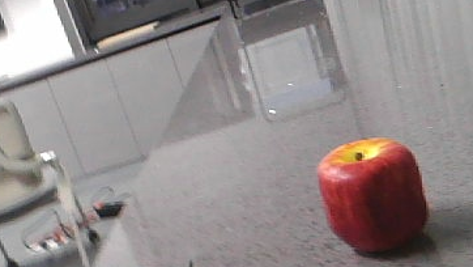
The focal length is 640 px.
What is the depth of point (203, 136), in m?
0.916
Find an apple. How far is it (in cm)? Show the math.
Position in the image: (370, 176)
Edge pixels: (359, 140), (387, 249)
Size in the image = √((387 − 359)² + (249 − 140)²) = 113 px
Actual size ≈ 7.4 cm
Distance = focal length × actual size ÷ size in the image = 640 × 7.4 ÷ 113 = 41.9 cm
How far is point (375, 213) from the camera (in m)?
0.396
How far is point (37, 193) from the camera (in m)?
2.789
